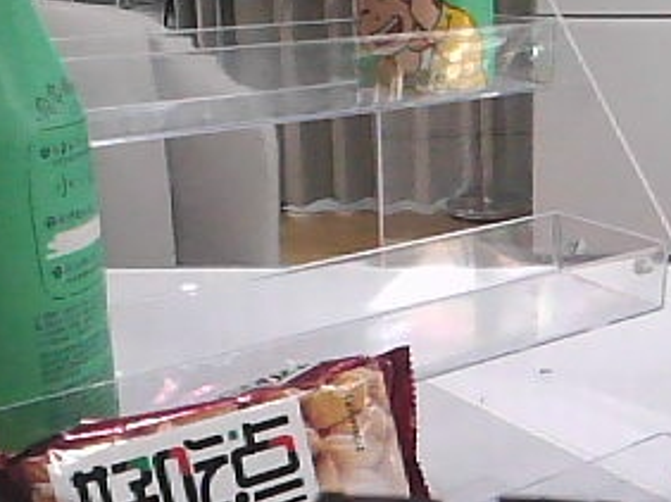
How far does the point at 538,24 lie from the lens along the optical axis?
53.5cm

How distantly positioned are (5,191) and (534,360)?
446mm

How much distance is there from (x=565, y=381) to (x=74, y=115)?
1.342ft

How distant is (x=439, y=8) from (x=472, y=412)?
24.8cm

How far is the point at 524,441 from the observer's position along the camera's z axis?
0.62 meters

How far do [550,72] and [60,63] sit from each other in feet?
0.84

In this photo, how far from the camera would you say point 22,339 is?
365mm

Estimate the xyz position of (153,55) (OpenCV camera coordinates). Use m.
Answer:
(-0.064, -0.070, 0.436)

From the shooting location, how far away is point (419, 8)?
513mm

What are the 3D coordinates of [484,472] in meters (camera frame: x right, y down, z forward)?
(0.076, 0.113, 0.588)

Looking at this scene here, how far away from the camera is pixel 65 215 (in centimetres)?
36.6

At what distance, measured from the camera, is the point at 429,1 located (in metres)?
0.51

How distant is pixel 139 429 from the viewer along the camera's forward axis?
35.2cm

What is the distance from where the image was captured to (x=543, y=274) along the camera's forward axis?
1.598 feet

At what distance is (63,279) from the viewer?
0.37 meters

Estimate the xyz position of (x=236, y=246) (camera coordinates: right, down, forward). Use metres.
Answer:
(-0.139, -0.006, 1.696)
